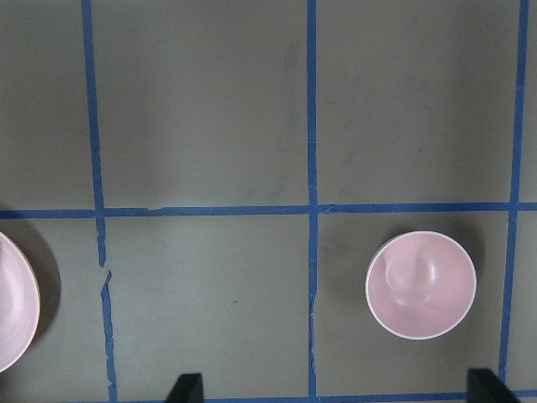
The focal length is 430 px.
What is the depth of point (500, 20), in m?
0.47
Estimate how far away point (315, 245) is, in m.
0.51
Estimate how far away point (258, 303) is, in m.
0.52
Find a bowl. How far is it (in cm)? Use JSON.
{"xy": [421, 275], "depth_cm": 51.3}
